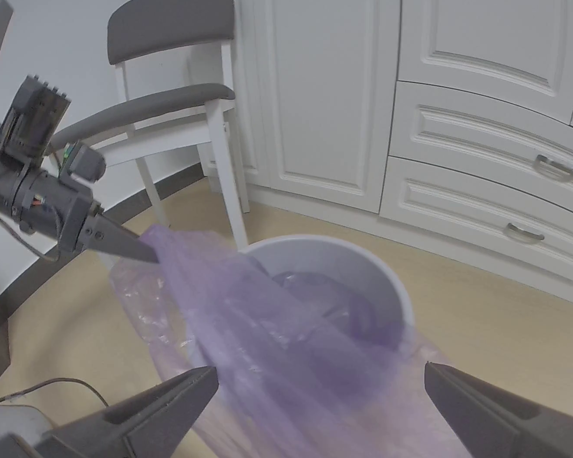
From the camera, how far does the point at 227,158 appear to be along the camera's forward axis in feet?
1.336

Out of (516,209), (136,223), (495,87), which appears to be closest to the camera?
(495,87)

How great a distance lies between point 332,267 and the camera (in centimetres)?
31.1

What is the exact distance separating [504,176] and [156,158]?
4.328 ft

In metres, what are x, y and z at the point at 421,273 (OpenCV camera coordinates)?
(0.363, 0.114, 0.533)

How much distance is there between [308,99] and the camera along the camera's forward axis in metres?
0.585

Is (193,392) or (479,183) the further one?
(479,183)

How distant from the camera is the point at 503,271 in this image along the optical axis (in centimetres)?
46.3

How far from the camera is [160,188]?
1075mm

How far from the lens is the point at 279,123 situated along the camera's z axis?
677 millimetres

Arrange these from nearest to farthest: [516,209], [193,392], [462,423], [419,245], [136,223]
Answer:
1. [462,423]
2. [193,392]
3. [516,209]
4. [419,245]
5. [136,223]

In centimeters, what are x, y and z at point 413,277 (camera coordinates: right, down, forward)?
(33.2, 12.2, 52.6)

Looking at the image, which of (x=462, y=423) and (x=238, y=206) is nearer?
(x=462, y=423)

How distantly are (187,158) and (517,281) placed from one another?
1497mm

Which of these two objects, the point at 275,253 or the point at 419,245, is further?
the point at 419,245

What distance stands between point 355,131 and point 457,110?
0.832 feet

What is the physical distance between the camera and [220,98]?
351mm

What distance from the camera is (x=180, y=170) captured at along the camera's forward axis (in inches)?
45.20

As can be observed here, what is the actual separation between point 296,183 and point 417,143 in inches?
15.74

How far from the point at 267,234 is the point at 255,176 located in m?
0.245

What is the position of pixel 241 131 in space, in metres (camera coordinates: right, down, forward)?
(-0.162, -0.345, 0.777)

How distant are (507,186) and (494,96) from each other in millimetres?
207

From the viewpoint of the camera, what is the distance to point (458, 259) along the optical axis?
544 mm
